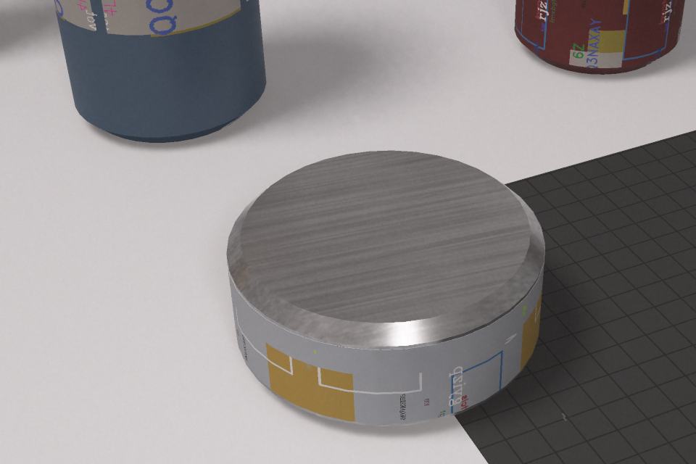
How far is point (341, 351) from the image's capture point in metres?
0.28

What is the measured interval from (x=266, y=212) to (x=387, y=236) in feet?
0.12

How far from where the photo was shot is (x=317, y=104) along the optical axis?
438 mm

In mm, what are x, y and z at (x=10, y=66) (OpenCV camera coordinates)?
(-135, -66, 472)

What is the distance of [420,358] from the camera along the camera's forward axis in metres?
0.28

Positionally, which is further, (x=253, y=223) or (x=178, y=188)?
(x=178, y=188)

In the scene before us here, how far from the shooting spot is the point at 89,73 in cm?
40.5

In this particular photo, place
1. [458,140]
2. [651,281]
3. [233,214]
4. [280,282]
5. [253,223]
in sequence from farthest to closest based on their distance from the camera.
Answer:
[458,140]
[233,214]
[651,281]
[253,223]
[280,282]

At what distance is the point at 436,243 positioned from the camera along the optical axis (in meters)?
0.31

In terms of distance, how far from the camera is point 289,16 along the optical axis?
1.634ft

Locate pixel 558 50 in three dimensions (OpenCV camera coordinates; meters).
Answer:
(0.079, -0.068, 0.442)

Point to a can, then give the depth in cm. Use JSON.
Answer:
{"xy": [386, 287], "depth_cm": 29.4}

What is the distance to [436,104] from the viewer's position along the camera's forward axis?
1.425 feet

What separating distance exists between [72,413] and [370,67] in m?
0.20

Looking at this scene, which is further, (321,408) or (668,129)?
(668,129)

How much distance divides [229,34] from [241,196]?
57 millimetres

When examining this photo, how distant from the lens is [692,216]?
1.219ft

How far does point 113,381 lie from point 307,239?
6.7 centimetres
